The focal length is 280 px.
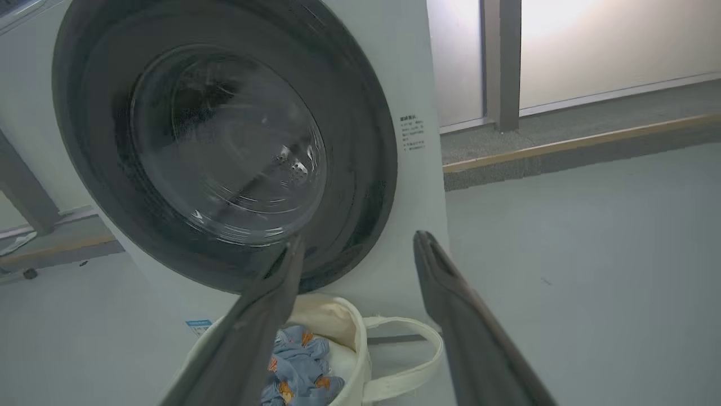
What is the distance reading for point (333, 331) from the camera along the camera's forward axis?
53.9 cm

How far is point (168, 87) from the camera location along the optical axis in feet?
1.291

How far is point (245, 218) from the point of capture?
0.516 m

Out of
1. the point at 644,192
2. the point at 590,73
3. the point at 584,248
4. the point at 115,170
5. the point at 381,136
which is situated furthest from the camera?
the point at 590,73

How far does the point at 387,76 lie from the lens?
0.349 m

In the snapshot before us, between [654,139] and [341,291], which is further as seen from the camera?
[654,139]

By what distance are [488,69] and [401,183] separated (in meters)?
1.185

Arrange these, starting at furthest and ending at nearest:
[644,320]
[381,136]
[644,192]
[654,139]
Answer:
[654,139]
[644,192]
[644,320]
[381,136]

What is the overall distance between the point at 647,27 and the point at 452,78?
89.2cm

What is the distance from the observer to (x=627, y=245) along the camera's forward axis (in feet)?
2.287

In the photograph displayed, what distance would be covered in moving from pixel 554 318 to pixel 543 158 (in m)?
0.724

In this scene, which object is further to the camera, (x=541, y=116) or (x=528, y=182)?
(x=541, y=116)

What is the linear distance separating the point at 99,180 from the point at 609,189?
136.1cm

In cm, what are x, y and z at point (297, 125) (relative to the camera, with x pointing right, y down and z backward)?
(-8.9, -11.0, -40.7)

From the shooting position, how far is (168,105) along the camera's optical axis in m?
0.412

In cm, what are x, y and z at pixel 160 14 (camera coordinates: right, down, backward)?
(-23.0, -21.7, -31.0)

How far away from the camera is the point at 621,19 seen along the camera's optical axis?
1.147 m

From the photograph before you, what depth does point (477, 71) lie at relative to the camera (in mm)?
1331

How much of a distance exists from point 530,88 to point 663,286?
1061mm

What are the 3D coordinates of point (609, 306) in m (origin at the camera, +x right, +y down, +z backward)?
(0.547, 0.230, -0.573)

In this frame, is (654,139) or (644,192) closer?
(644,192)

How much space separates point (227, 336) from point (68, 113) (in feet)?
1.643

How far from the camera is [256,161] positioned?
0.462 metres
